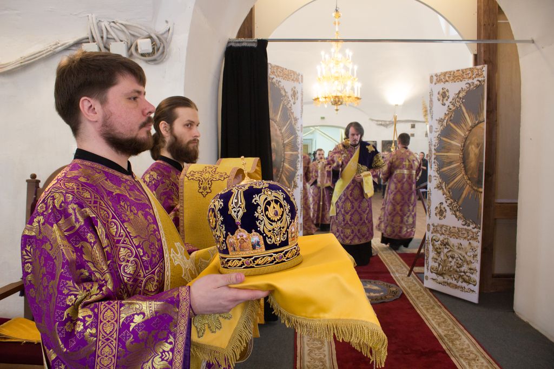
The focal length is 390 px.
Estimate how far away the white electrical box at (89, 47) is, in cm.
238.9
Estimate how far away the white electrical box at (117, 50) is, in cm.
241.8
